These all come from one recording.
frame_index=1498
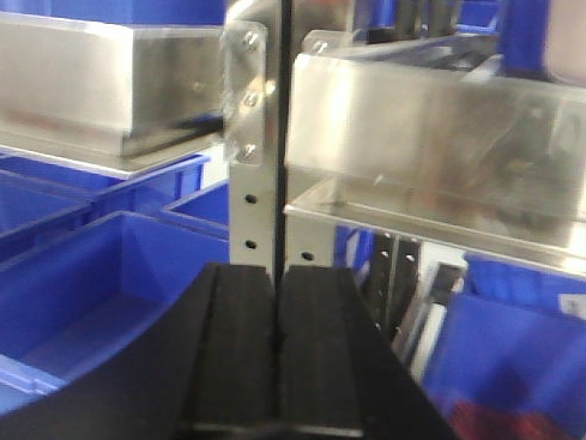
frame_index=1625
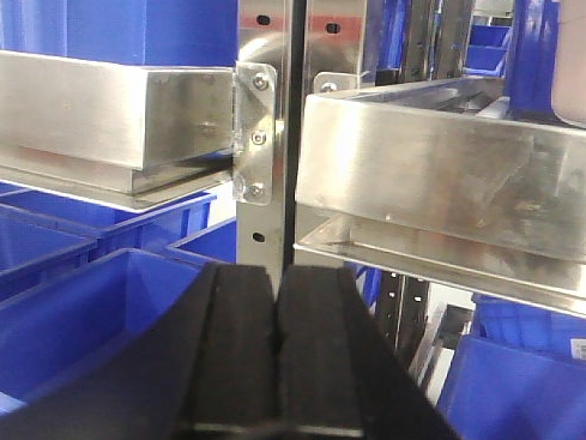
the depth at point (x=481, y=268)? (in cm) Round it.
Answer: 34 cm
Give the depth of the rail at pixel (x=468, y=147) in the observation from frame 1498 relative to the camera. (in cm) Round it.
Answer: 32 cm
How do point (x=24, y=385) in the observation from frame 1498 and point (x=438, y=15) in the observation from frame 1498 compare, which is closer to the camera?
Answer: Point (x=24, y=385) in the observation from frame 1498
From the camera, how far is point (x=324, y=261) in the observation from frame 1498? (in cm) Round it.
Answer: 53 cm
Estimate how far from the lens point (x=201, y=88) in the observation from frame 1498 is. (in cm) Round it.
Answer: 46 cm
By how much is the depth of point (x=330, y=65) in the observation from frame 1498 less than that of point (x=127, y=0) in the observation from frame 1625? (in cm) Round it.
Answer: 13 cm
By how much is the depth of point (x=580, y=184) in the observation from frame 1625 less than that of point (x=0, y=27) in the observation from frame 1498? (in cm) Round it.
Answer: 10 cm
